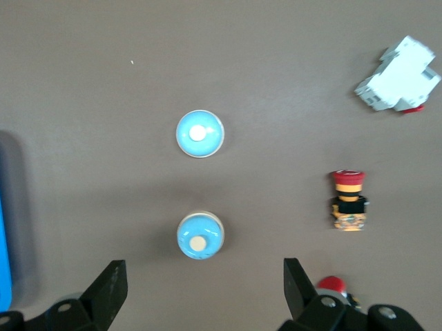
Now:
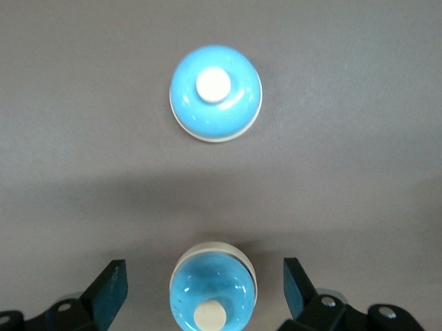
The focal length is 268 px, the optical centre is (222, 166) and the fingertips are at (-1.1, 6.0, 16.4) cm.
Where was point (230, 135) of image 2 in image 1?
[208, 154]
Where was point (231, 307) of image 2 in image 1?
[208, 240]
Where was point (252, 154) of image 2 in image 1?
[220, 163]
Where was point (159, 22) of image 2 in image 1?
[167, 96]
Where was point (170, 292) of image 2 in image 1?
[178, 234]
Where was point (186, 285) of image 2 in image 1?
[185, 230]
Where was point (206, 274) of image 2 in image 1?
[195, 224]
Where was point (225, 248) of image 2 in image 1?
[206, 213]
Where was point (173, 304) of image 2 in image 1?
[179, 239]
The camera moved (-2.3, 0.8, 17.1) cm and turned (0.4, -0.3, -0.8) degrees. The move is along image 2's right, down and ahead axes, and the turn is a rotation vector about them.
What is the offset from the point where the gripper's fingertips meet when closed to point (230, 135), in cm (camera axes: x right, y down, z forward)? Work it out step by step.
Match in image 1: (208, 154)
Lens distortion: small
With the camera's turn undone = (208, 154) rotated by (-0.4, 0.3, 0.8) degrees = (210, 156)
Parallax in y = 156 - 135 = 21 px
Pixels from centre = 156 - 166 = -10 px
Depth = (focal length * move down - pixels from centre * move ahead) / parallax = (268 * 0.8 - (-10) * 17.1) / 21 = (214.4 - (-171)) / 21 = 385.4 / 21 = 18.4 cm
Right of the camera = (x - centre x) * depth / focal length = (230 - 222) * 18.4 / 268 = 0.5 cm
Down from the camera = (y - centre y) * depth / focal length = (135 - 166) * 18.4 / 268 = -2.1 cm
From the fingertips = (right, down, depth) - fingertips = (0.5, -2.1, 18.4) - (-1.1, 6.0, 16.4) = (1.6, -8.1, 2.0) cm
Is that point where the fingertips would close? no
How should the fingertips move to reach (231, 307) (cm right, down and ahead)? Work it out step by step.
Match in image 1: (208, 240)
Lens distortion: small
With the camera's turn undone = (208, 240) rotated by (-0.4, 0.3, 0.8) degrees = (208, 242)
Parallax in y = 242 - 307 = -65 px
Pixels from centre = 242 - 166 = 76 px
Depth = (focal length * move down - pixels from centre * move ahead) / parallax = (268 * 0.8 - 76 * 17.1) / (-65) = (214.4 - 1299.6) / (-65) = -1085.2 / (-65) = 16.7 cm
Right of the camera = (x - centre x) * depth / focal length = (231 - 222) * 16.7 / 268 = 0.6 cm
Down from the camera = (y - centre y) * depth / focal length = (307 - 166) * 16.7 / 268 = 8.8 cm
From the fingertips = (right, down, depth) - fingertips = (0.6, 8.8, 16.7) - (-1.1, 6.0, 16.4) = (1.7, 2.8, 0.3) cm
Is that point where the fingertips would close? no
